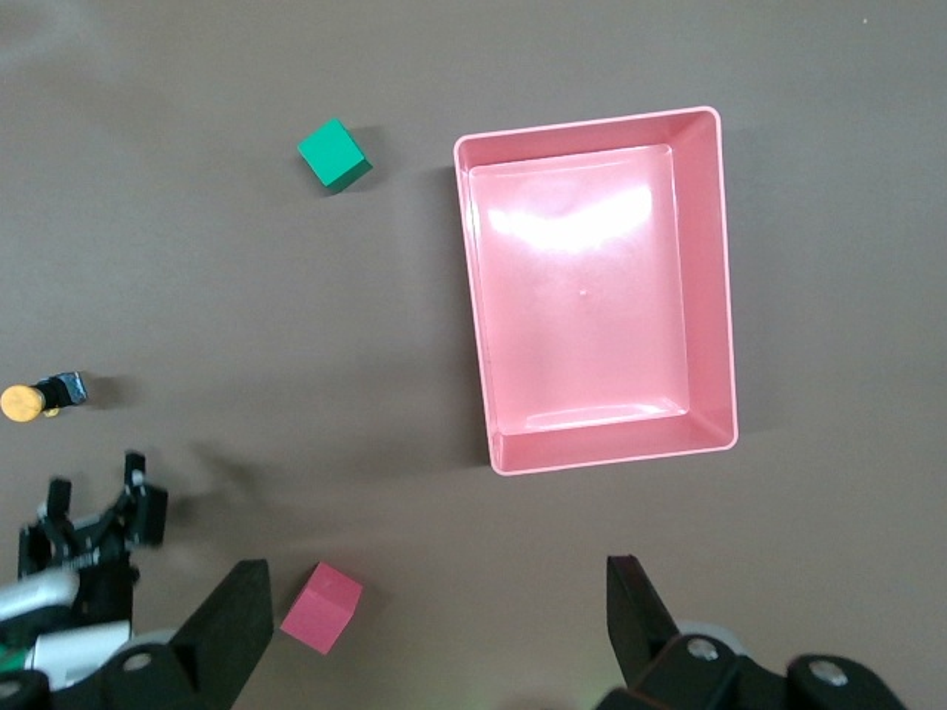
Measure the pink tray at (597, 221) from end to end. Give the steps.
True size: about 33.0 cm
Edges: (585, 122), (625, 459)
Apparent size = sqrt((625 - 585)^2 + (459 - 122)^2) = 339 px
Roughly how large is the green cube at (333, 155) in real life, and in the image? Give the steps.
True size: about 5.9 cm
Edges: (316, 132), (353, 182)
Apparent size = sqrt((353 - 316)^2 + (182 - 132)^2) = 62 px
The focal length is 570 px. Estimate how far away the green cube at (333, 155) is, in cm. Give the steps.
Distance = focal length * true size / apparent size = 570 * 5.9 / 62 = 54.2 cm
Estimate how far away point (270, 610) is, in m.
0.148
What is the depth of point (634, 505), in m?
0.670
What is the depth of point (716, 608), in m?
0.690
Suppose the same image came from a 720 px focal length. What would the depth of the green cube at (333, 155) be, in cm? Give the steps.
Distance = focal length * true size / apparent size = 720 * 5.9 / 62 = 68.5 cm
